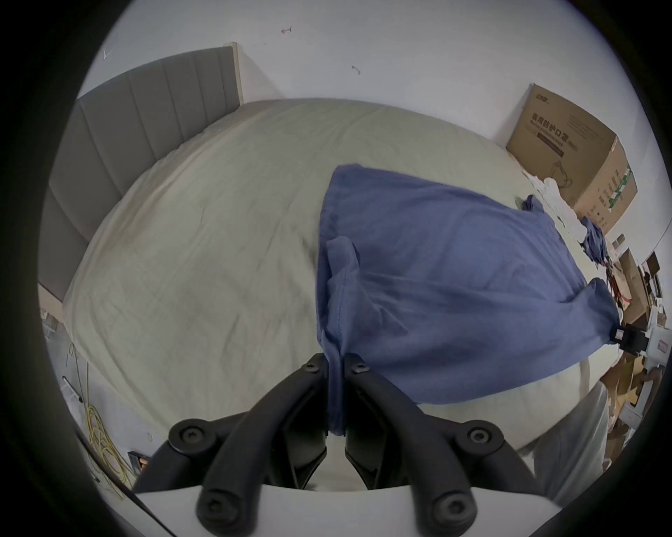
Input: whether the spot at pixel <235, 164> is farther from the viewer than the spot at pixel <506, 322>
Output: Yes
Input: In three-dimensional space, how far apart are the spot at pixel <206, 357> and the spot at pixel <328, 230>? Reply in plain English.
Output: The 3D distance between the spot at pixel <206, 357> and the spot at pixel <328, 230> comes to 0.197 metres.
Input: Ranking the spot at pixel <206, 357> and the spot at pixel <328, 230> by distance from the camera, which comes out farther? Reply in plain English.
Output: Comparing how far the spot at pixel <206, 357> and the spot at pixel <328, 230> are from the camera, the farther is the spot at pixel <328, 230>.
